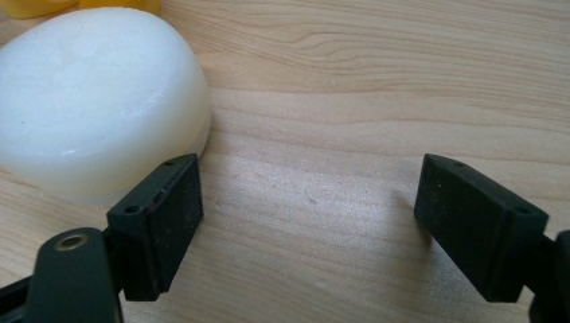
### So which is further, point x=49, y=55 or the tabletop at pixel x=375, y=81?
tabletop at pixel x=375, y=81

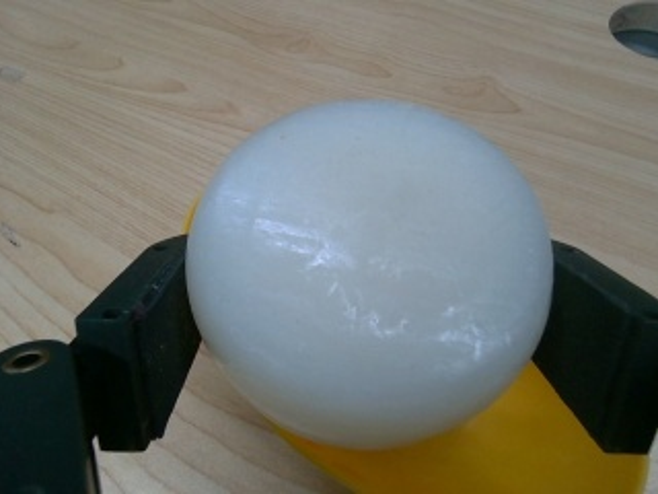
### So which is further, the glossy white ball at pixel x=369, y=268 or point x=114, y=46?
point x=114, y=46

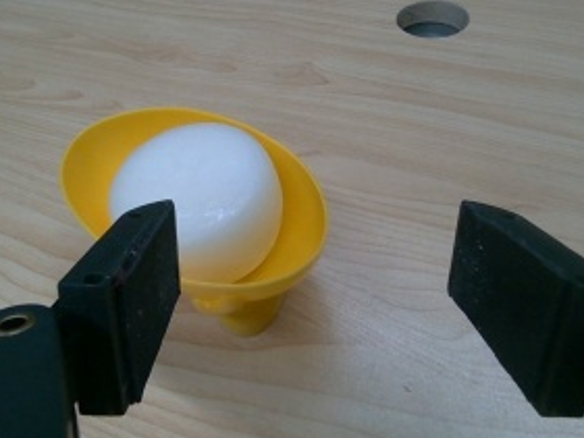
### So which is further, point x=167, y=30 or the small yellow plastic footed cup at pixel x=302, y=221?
point x=167, y=30

